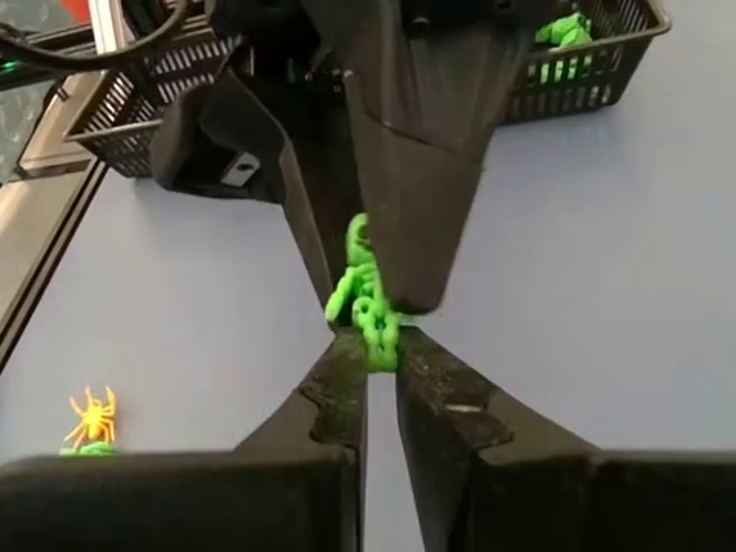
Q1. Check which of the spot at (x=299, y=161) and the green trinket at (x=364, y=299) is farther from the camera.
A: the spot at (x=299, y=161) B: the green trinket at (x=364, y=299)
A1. A

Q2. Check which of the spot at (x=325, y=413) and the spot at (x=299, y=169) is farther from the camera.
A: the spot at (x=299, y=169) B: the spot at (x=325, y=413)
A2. A

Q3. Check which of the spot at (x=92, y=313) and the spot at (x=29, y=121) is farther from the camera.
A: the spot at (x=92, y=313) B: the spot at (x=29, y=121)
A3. B

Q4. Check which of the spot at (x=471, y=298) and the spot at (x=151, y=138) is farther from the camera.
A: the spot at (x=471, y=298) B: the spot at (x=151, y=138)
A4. B

